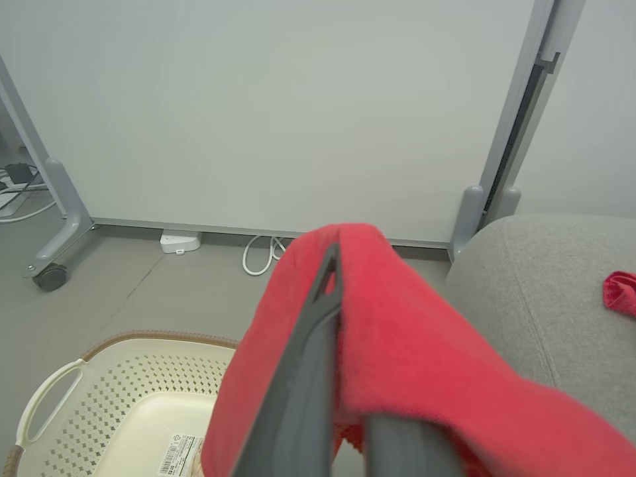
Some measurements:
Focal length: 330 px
I want to know how far the basket near x=123, y=397 is from the camera. Report lengths in cm. Answer: The distance from the camera to the basket near x=123, y=397 is 53.7 centimetres.
distance from camera to the spot at pixel x=165, y=423? Report lengths in cm. Answer: The distance between the lens and the spot at pixel x=165, y=423 is 53.7 centimetres.
Is the spot at pixel x=228, y=211 less than 200 centimetres away from where the picture was taken? Answer: Yes
Verify: the spot at pixel x=325, y=186 has smaller depth from the camera than the spot at pixel x=384, y=132. Answer: No
From this vantage point, how far off is the spot at pixel x=619, y=152? Report lengths in cm. Answer: The range from the camera to the spot at pixel x=619, y=152 is 55.2 centimetres.
which of the spot at pixel x=466, y=251 and the spot at pixel x=59, y=165 does the camera see from farther away Answer: Of the spot at pixel x=466, y=251 and the spot at pixel x=59, y=165, the camera is farther from the spot at pixel x=59, y=165.
